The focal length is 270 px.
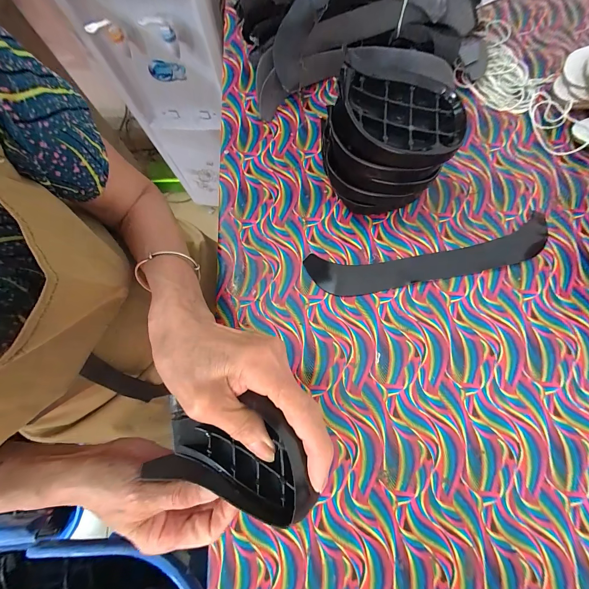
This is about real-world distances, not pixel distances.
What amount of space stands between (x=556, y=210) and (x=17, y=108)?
0.54 meters

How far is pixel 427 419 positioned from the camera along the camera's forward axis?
0.28 m

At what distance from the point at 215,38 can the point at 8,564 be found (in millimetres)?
956

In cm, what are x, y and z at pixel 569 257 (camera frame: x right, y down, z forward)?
(32.7, -4.3, 32.6)

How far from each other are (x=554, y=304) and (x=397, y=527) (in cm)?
29.4

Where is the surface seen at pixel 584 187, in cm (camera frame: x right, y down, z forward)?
(37.1, -13.6, 35.0)

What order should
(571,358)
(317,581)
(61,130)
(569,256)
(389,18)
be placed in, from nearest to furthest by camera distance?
1. (61,130)
2. (317,581)
3. (571,358)
4. (569,256)
5. (389,18)

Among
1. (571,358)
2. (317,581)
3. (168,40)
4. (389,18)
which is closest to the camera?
(317,581)

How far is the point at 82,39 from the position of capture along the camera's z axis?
0.58 meters

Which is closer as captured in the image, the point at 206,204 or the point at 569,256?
the point at 569,256

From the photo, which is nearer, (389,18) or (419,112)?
(419,112)

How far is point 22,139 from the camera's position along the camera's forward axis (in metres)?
0.20

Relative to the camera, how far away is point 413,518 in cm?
26.4

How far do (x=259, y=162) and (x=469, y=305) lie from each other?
1.036 ft

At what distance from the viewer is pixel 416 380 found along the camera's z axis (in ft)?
0.96

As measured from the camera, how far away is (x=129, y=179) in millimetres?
295

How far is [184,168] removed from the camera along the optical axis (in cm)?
90.1

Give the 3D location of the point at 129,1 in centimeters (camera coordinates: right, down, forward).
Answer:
(-31.2, -55.4, 51.8)

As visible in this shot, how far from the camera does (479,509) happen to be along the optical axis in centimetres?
26.4

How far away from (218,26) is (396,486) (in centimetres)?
78.4

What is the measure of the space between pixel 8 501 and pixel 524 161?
66.2 centimetres

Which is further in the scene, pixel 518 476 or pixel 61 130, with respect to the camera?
pixel 518 476

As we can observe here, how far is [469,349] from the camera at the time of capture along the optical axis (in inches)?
11.92
